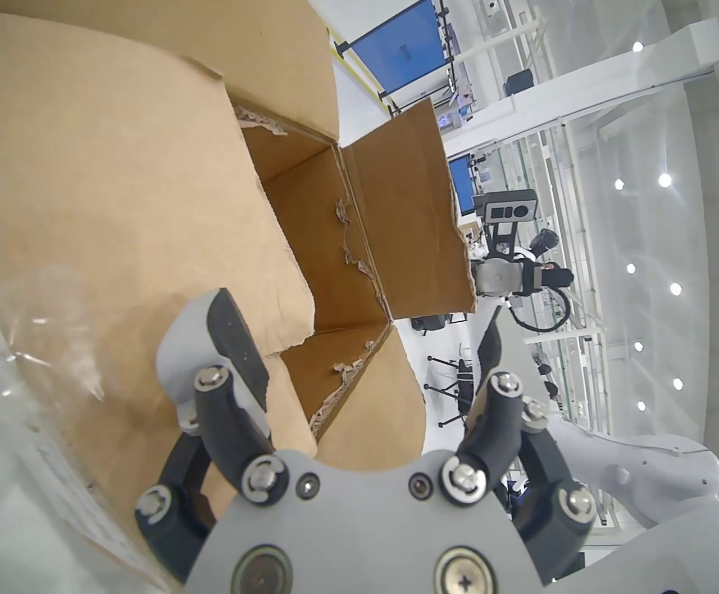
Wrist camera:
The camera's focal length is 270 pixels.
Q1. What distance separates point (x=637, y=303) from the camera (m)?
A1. About 5.99 metres from the camera.

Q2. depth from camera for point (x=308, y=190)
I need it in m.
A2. I'd estimate 0.32 metres.

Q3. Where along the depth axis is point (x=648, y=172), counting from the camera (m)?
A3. That's 5.34 metres.

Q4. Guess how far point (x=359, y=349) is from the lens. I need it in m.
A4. About 0.30 metres from the camera.

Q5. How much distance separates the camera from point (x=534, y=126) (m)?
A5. I'd say 5.09 metres.

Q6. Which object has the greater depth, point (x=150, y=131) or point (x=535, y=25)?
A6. It would be point (x=535, y=25).

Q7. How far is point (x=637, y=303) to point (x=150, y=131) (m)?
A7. 8.82 metres

